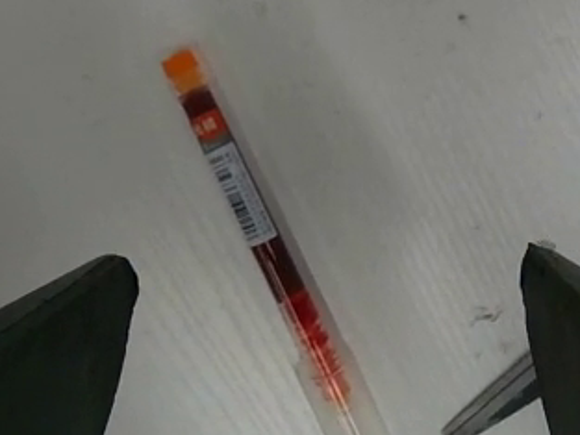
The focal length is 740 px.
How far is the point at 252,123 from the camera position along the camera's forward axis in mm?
212

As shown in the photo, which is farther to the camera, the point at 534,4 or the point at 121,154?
the point at 121,154

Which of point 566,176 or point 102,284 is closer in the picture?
point 102,284

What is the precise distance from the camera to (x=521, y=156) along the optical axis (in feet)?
0.670

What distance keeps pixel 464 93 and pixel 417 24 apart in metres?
0.023

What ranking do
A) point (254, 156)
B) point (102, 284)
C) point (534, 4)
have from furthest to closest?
point (254, 156) > point (534, 4) > point (102, 284)

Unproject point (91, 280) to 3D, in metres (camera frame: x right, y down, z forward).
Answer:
(-0.034, 0.011, 0.131)

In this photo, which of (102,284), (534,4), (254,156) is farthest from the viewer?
(254,156)

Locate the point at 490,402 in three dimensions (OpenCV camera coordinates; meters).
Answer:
(0.061, 0.056, 0.222)

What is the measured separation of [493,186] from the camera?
20.7 centimetres

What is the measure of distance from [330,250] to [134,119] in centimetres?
6.9

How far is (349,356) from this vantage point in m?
0.225

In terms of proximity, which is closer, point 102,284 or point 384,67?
point 102,284

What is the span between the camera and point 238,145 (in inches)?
8.45

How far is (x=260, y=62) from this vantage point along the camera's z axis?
208mm

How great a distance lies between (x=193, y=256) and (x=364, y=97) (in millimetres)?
70

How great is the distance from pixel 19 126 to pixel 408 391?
14.1 centimetres

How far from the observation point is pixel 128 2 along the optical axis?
0.685ft

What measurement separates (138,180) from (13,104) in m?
0.043

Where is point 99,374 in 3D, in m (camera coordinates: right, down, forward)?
(-0.034, 0.028, 0.135)

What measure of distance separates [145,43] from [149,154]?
0.032m

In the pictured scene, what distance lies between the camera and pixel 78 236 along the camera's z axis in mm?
227

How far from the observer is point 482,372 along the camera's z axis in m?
0.221
